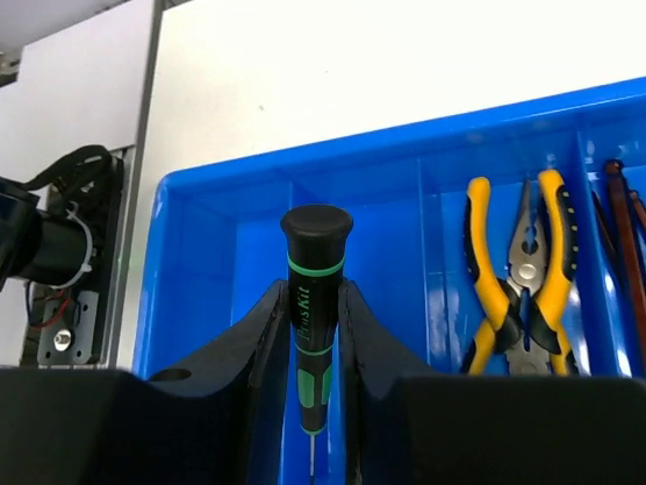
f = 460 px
Euclidean the surface at <558, 49>–the small green-and-black-handled screwdriver at pixel <316, 234> ... 27.4cm
d(the surface at <148, 158>, the surface at <262, 315>) ... 38.0cm
range delta the surface at <15, 98> minus the surface at <295, 5> ... 15.8cm
depth to the small green-and-black-handled screwdriver at pixel <316, 234> ... 11.9cm
straight-line distance the surface at <273, 273> to the surface at <402, 23> ... 22.2cm
more distant of the surface at <262, 315> / the surface at <558, 49> ... the surface at <558, 49>
the surface at <402, 23> depth value ... 35.9cm
